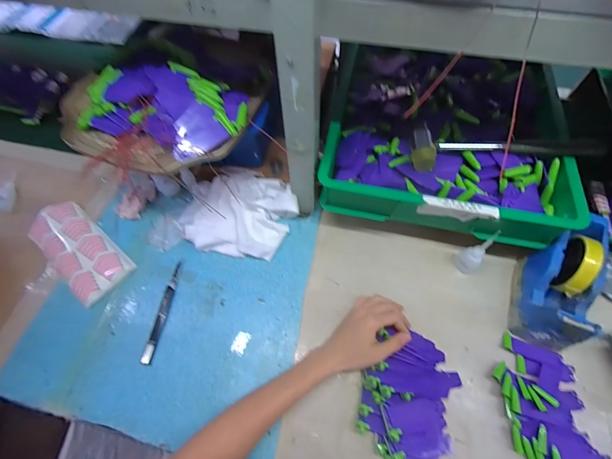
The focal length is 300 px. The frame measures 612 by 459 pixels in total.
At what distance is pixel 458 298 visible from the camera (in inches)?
19.10

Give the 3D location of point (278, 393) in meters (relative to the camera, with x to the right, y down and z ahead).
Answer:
(-0.036, 0.218, 0.396)

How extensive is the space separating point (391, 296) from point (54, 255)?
1.918 ft

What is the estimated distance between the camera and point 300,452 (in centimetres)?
39.7

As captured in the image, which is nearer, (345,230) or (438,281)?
(438,281)

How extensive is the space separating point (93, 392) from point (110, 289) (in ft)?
0.501

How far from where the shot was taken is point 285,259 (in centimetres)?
52.6

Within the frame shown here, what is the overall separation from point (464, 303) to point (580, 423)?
0.645 feet

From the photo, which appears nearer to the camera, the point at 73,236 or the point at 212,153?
the point at 212,153

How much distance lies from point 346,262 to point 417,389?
0.214 metres

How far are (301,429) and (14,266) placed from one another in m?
0.593

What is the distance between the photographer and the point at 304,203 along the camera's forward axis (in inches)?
21.03

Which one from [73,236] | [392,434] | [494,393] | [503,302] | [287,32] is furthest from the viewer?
[73,236]

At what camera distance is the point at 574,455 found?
0.382 metres

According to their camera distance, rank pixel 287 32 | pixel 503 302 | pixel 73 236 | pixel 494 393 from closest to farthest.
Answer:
pixel 287 32 → pixel 494 393 → pixel 503 302 → pixel 73 236

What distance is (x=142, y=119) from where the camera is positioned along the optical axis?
0.420 m

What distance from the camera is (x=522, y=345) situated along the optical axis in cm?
44.6

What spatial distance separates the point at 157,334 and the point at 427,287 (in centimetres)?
44.6

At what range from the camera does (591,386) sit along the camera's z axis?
42.0cm

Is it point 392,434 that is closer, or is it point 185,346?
point 392,434

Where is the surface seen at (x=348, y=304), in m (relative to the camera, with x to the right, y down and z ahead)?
(0.071, 0.124, 0.491)

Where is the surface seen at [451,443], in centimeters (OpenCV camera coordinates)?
(19.4, 28.6, 39.6)

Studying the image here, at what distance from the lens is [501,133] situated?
0.473m
